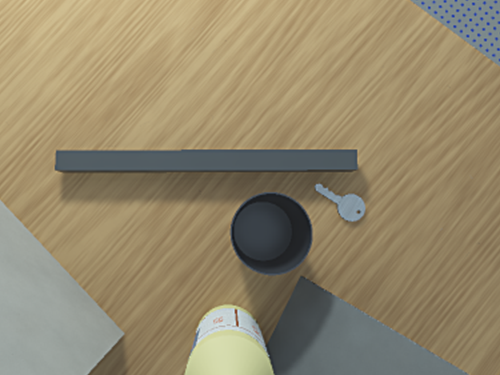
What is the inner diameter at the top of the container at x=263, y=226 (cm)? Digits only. 6.4
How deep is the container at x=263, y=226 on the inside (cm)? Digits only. 7.7
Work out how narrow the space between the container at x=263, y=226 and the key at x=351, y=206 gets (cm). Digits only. 3.7
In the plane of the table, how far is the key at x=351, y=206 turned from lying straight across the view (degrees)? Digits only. 24
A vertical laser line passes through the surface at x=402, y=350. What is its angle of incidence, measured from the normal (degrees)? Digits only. 66
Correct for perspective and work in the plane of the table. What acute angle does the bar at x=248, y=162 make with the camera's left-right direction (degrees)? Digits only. 0
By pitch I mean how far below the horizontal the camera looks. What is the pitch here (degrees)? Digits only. 84
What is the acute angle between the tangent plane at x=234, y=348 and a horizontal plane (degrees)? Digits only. 58
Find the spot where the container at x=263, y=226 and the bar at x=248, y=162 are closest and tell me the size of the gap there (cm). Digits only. 2.8
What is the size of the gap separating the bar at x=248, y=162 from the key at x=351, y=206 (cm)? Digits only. 1.2
